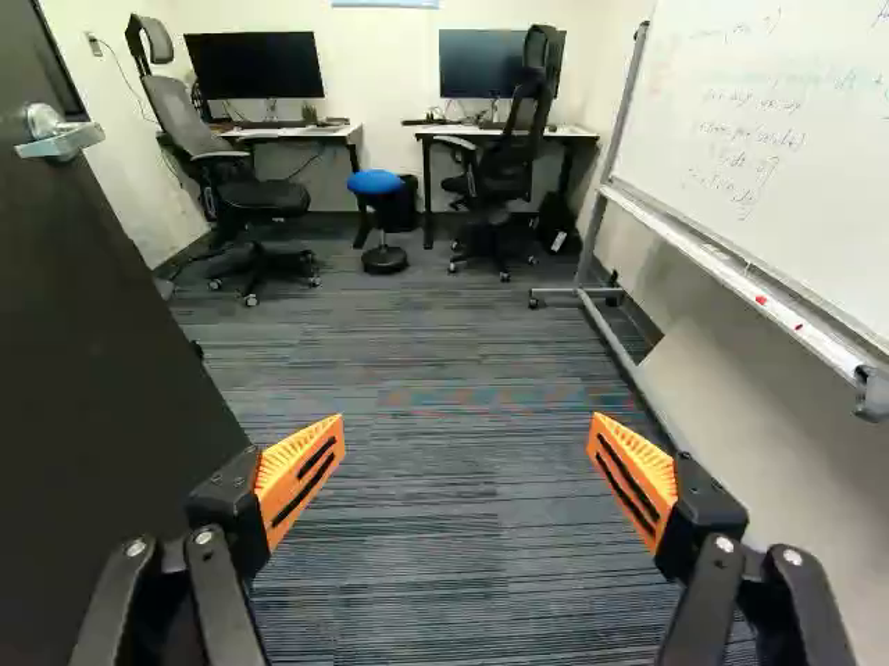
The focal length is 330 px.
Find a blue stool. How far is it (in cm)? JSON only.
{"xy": [375, 186], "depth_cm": 189.1}
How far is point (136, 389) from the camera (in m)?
0.626
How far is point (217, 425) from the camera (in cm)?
87.8
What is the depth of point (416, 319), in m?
1.835
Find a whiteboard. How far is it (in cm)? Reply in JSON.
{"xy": [757, 131], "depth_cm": 79.3}
